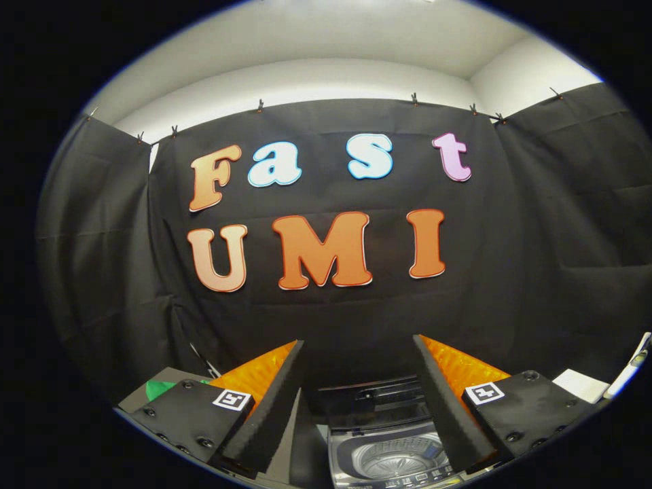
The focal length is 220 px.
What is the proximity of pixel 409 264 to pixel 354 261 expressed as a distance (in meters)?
0.234

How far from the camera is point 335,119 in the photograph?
875 millimetres

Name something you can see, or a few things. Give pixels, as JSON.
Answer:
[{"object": "light-coloured bar", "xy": [629, 369]}, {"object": "small grey washing machine", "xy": [385, 451]}]

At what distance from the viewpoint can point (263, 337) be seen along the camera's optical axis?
88.1 centimetres

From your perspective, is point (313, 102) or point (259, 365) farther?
point (313, 102)

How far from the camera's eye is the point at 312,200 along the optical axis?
33.58 inches

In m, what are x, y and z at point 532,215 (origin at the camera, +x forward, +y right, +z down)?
(0.758, 1.079, -0.190)

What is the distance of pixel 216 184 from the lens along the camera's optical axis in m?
0.840

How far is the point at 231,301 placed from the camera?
2.846ft

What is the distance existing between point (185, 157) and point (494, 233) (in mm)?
1607

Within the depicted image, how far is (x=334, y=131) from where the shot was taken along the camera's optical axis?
2.854ft

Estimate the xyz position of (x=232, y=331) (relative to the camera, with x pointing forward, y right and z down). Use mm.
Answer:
(887, -456, 457)

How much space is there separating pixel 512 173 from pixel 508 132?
36.9 cm

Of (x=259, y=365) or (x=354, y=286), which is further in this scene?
(x=354, y=286)

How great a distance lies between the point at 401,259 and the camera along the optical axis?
33.75 inches

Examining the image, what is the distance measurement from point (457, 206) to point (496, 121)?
1.013 metres

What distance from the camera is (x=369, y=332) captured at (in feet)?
2.827
